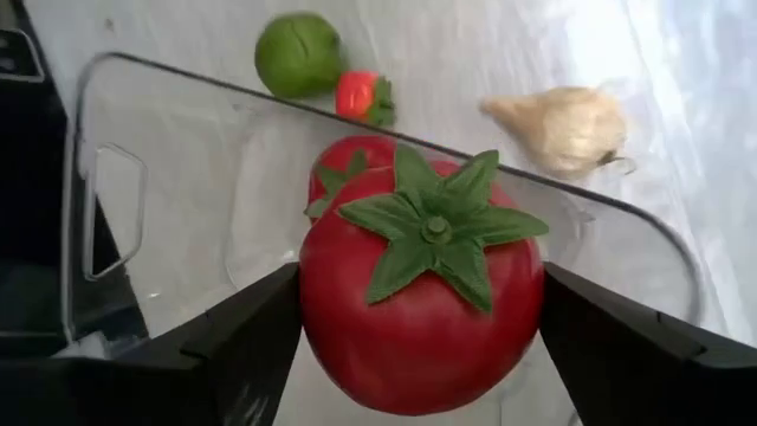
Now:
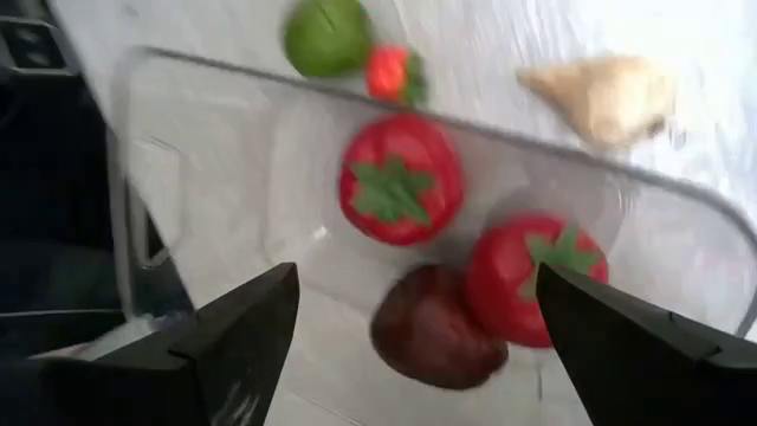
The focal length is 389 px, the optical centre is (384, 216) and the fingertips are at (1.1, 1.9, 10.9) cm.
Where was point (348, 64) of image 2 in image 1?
[317, 83]
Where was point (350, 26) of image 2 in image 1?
[321, 48]
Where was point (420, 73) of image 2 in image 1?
[387, 96]
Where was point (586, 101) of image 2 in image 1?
[542, 129]
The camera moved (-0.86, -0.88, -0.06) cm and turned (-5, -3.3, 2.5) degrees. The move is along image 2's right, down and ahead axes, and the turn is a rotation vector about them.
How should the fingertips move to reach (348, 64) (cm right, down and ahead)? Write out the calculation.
In image 1: (317, 83)
Lens distortion: small
Without the rotation = (317, 83) rotated by (5, 3.3, -2.5) degrees = (331, 48)
Parallax in x = 331 - 348 = -17 px
Pixels from centre = 331 - 384 = -53 px
Depth = (focal length * move right - pixels from centre * move ahead) / parallax = (389 * (-0.86) - (-53) * (-0.06)) / (-17) = (-334.54 - 3.18) / (-17) = -337.72 / (-17) = 19.9 cm
Right of the camera = (x - centre x) * depth / focal length = (348 - 384) * 19.9 / 389 = -1.8 cm
Down from the camera = (y - centre y) * depth / focal length = (64 - 216) * 19.9 / 389 = -7.8 cm
From the fingertips = (right, down, depth) - fingertips = (-1.8, -7.8, 19.9) - (1.1, 1.9, 10.9) = (-2.9, -9.7, 9.0) cm
Is that point where the fingertips would close? no
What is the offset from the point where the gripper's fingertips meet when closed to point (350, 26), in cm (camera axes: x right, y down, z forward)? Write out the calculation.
In image 1: (321, 48)
Lens distortion: small
Without the rotation = (321, 48) rotated by (5, 3.3, -2.5) degrees = (333, 10)
Parallax in x = 333 - 350 = -17 px
Pixels from centre = 333 - 384 = -51 px
Depth = (focal length * move right - pixels from centre * move ahead) / parallax = (389 * (-0.86) - (-51) * (-0.06)) / (-17) = (-334.54 - 3.06) / (-17) = -337.6 / (-17) = 19.9 cm
Right of the camera = (x - centre x) * depth / focal length = (350 - 384) * 19.9 / 389 = -1.7 cm
Down from the camera = (y - centre y) * depth / focal length = (26 - 216) * 19.9 / 389 = -9.7 cm
From the fingertips = (right, down, depth) - fingertips = (-1.7, -9.7, 19.9) - (1.1, 1.9, 10.9) = (-2.8, -11.6, 9.0) cm
Is that point where the fingertips would close? no
